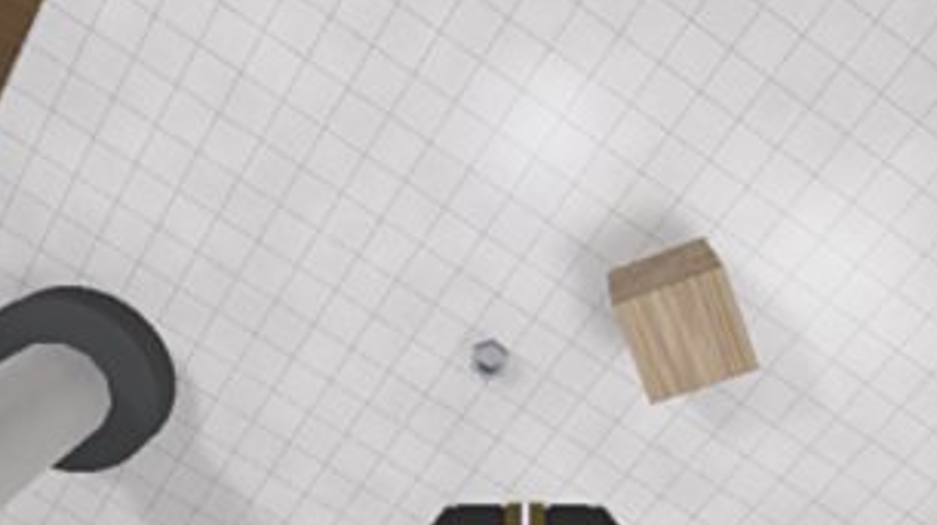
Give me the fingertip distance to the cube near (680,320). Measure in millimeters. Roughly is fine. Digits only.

207

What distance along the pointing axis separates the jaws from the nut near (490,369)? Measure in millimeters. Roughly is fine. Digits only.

240

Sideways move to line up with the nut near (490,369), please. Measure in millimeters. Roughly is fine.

left: 18

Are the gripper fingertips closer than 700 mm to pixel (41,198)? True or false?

True

